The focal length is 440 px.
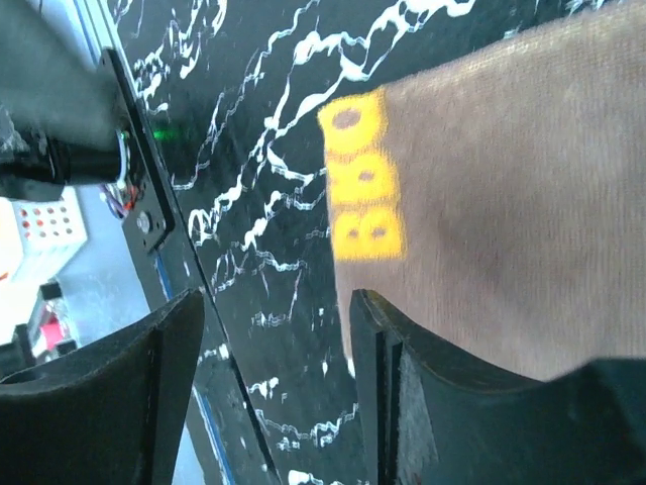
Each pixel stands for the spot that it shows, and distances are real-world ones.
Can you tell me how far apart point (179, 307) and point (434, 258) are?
0.11 metres

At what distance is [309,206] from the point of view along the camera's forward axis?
9.77 inches

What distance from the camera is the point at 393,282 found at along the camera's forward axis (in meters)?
0.20

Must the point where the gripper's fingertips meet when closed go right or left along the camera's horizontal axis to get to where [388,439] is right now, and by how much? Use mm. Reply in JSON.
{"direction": "right", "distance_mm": 30}

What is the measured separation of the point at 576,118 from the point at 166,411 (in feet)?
0.46

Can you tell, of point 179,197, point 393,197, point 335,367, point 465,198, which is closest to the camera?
point 465,198

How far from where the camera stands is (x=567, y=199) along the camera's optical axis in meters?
0.14

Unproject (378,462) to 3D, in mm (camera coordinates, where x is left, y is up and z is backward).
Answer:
(-13, -51, -102)

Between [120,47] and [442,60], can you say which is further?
[120,47]

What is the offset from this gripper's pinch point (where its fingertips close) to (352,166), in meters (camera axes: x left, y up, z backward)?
(-0.029, 0.052, -0.047)

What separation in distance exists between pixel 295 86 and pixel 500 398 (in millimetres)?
224

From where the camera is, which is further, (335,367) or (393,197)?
(335,367)

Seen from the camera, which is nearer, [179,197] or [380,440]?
[380,440]

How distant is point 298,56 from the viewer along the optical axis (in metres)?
0.24

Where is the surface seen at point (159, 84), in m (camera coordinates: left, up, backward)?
(0.135, 0.130, -0.354)

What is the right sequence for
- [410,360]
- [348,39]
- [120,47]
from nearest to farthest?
[410,360], [348,39], [120,47]

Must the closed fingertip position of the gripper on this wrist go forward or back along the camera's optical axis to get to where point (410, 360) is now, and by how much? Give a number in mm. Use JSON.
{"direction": "back", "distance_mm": 64}

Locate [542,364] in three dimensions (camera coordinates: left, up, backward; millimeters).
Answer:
(-75, -42, -153)

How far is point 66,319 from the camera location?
0.75 m

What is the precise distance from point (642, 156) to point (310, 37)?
0.16 metres

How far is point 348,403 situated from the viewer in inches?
9.82

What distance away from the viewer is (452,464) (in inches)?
2.45

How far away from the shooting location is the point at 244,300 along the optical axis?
0.31 metres

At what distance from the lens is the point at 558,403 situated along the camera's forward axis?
0.04 m

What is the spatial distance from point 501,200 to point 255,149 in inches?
6.46

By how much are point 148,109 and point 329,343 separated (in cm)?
26.4

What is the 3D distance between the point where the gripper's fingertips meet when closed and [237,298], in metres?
0.18
